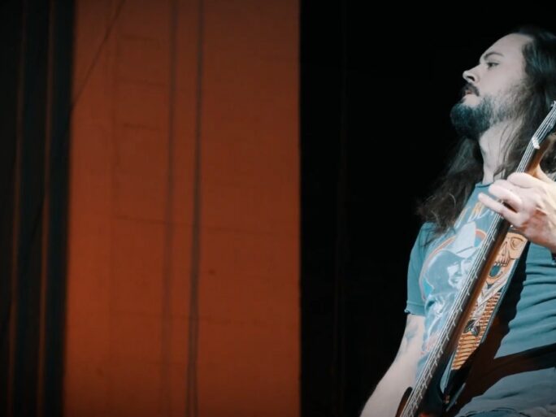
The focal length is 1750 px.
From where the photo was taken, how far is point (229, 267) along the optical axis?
4861 mm

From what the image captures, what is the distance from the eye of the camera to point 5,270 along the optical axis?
15.8 feet

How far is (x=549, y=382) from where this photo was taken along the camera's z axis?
364 centimetres

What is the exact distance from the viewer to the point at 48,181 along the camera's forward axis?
15.5 ft

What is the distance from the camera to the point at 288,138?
16.4 ft

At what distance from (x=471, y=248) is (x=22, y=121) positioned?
1.43 m

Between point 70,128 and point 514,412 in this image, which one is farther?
point 70,128

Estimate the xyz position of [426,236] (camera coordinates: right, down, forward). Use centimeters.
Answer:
(37, 7, 436)

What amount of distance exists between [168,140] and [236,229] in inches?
12.5

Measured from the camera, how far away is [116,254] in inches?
186

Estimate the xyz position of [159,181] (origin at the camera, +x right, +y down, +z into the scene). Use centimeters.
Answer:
(-33, -7, 482)

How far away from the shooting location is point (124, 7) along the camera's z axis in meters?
4.89

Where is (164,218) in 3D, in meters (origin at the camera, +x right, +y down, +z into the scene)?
(-0.31, 0.03, 4.80)

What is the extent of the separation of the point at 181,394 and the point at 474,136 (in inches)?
42.1

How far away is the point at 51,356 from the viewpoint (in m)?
4.58

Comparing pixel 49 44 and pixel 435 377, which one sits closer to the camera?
pixel 435 377

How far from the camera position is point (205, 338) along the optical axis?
4765mm

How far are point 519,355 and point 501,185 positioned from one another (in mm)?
446

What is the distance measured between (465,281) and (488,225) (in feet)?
0.67

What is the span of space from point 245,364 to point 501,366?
1.18 metres

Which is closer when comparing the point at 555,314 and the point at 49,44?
the point at 555,314
